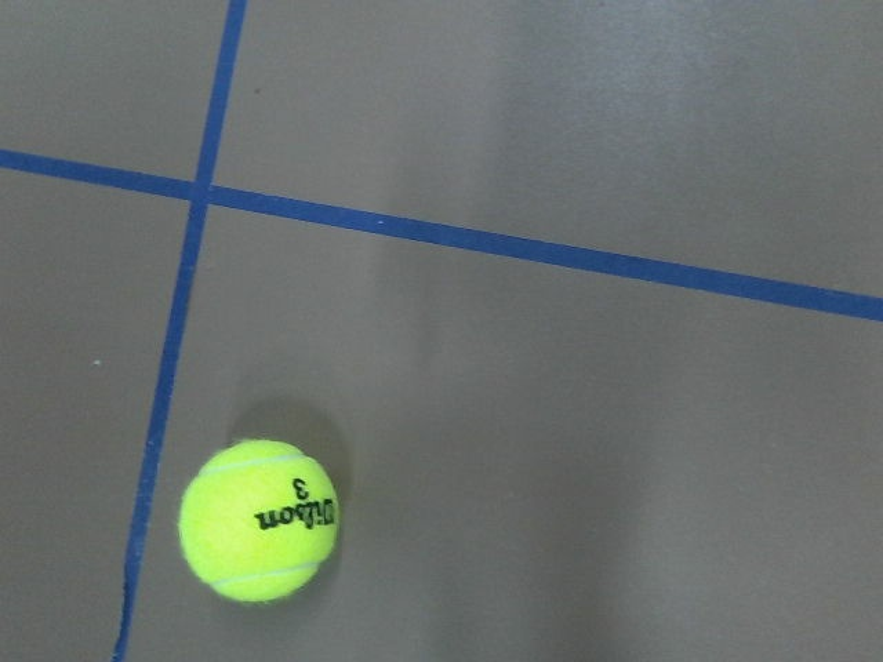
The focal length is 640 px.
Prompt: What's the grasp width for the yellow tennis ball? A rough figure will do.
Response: Probably around 7 cm.

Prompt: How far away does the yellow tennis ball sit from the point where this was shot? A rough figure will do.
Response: I'd say 27 cm.

